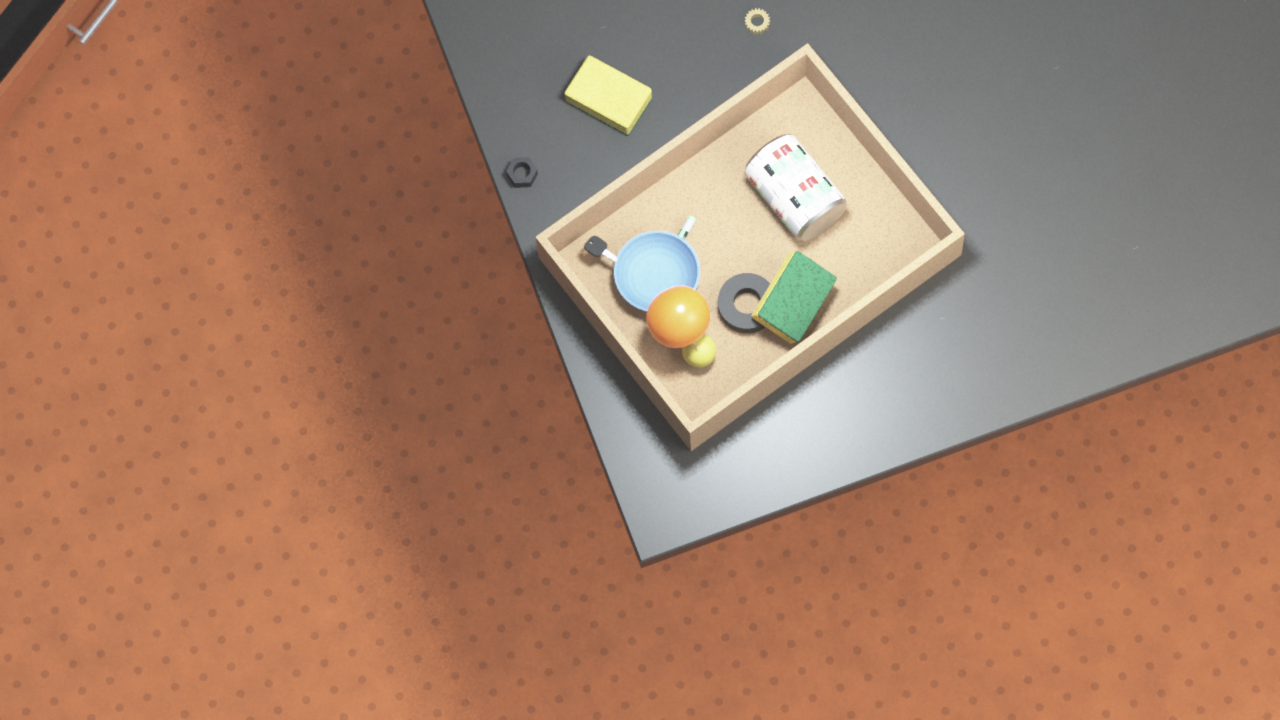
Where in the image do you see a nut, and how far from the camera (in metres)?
(518, 164), 4.884 metres

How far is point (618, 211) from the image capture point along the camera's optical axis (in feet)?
15.979

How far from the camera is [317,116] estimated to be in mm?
5687

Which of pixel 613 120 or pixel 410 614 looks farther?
pixel 410 614

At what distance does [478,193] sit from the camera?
18.523 ft

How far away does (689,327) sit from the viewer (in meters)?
4.731

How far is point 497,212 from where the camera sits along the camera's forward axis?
5.637 meters

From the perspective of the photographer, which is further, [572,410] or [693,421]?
[572,410]

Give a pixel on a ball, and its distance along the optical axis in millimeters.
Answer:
(701,353), 4775 millimeters

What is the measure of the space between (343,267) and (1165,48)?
1.276 metres

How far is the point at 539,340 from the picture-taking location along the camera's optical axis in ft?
18.304

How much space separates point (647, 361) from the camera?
4813 mm

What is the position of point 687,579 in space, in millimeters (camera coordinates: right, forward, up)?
(63, 5472, -293)

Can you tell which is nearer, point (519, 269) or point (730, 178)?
point (730, 178)

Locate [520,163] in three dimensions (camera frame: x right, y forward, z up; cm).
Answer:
(-14.2, 488.3, 23.4)

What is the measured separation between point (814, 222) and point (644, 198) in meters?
0.216

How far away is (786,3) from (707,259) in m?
0.341

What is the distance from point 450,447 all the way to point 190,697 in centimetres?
48.4

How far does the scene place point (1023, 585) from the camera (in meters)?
5.456
